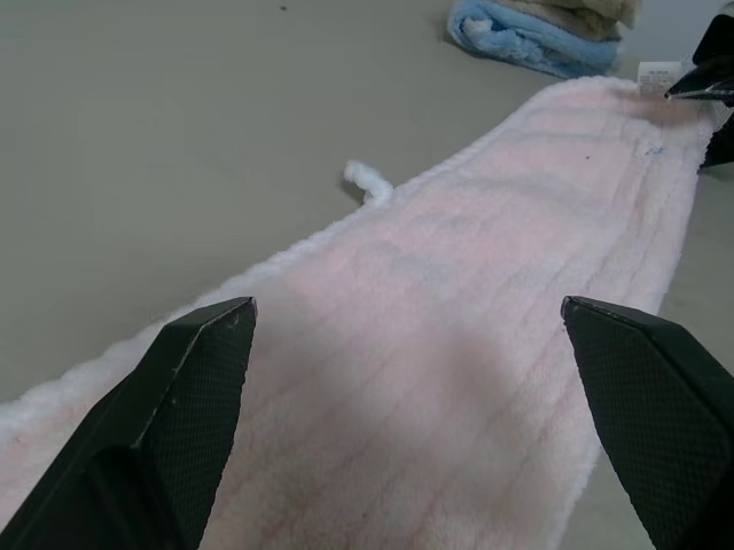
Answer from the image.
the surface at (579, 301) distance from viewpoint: 10 cm.
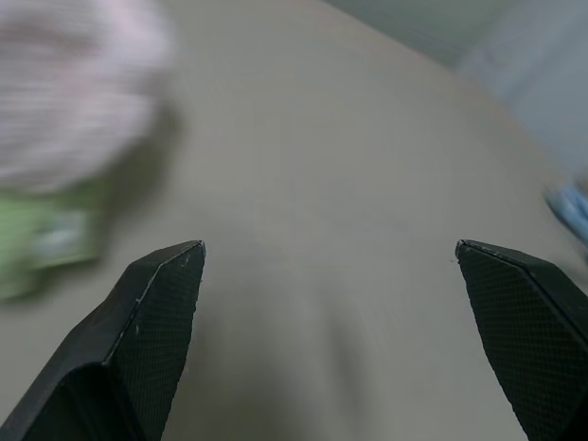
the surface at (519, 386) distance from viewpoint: 7 cm.
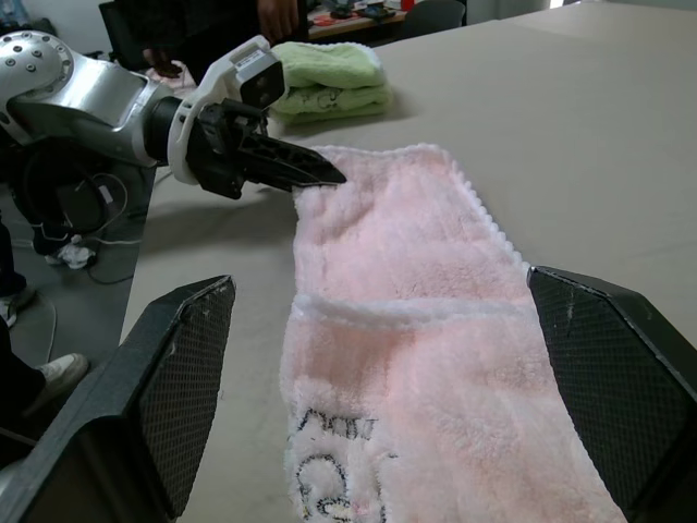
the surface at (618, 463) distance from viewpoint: 7 cm.
